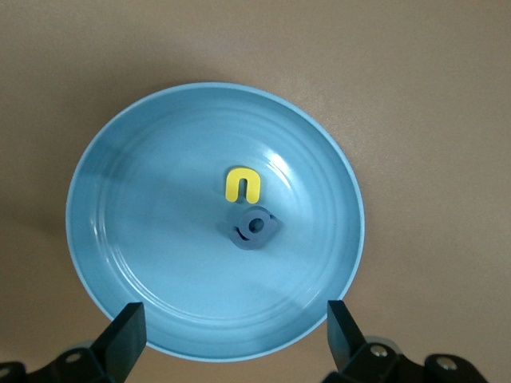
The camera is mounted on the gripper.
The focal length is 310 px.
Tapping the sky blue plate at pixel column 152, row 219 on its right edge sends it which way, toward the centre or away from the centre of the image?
away from the centre

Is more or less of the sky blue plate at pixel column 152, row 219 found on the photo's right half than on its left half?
less

